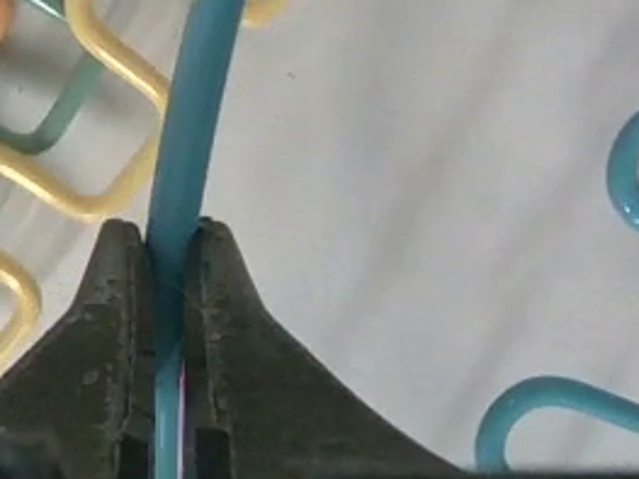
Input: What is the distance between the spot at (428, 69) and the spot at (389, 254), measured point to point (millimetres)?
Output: about 39 millimetres
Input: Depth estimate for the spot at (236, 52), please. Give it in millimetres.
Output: about 203 millimetres
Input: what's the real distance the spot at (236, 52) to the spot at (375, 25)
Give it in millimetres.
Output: about 27 millimetres
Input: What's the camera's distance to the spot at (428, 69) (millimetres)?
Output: about 207 millimetres
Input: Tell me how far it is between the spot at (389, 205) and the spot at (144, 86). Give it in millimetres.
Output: about 57 millimetres
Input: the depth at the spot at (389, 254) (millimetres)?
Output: about 221 millimetres
